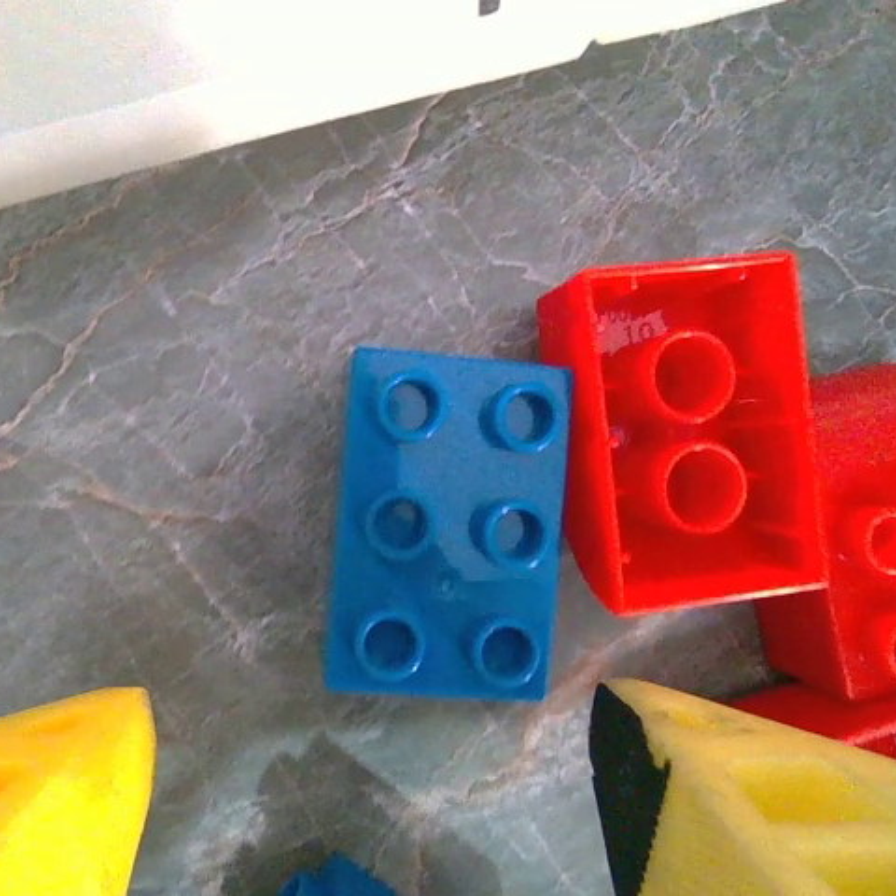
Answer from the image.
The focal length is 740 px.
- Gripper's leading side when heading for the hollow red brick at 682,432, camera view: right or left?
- Right.
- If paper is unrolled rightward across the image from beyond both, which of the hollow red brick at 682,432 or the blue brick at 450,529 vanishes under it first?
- The blue brick.
